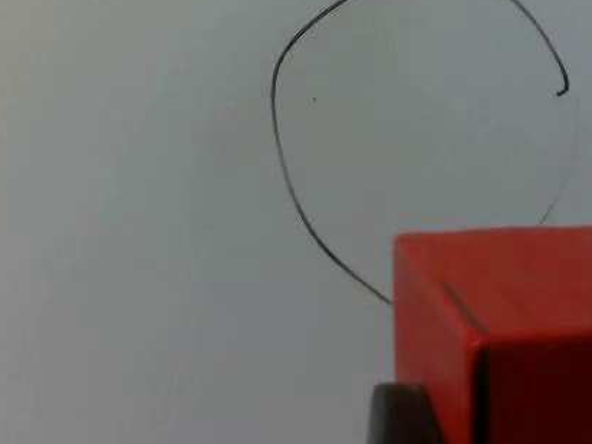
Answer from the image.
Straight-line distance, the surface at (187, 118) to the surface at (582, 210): 6 inches.
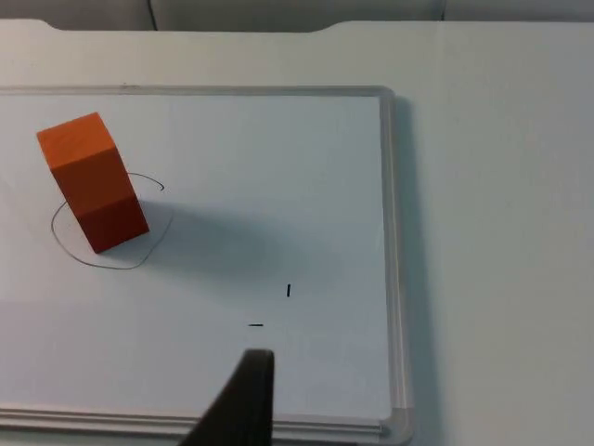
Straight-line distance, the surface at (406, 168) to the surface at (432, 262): 5 inches.
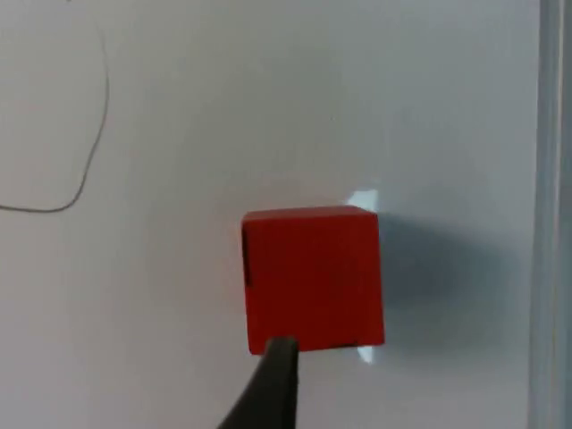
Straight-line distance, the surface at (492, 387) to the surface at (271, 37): 7 inches.
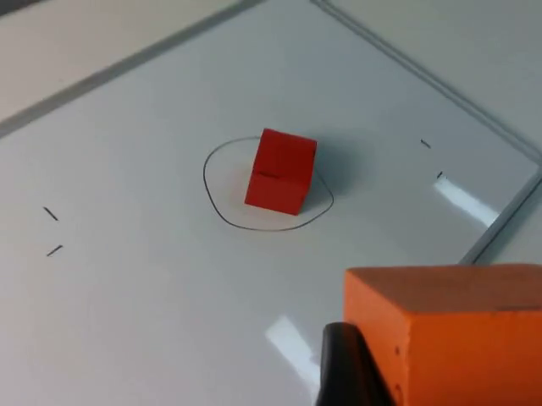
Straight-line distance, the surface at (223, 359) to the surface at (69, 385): 4 inches.
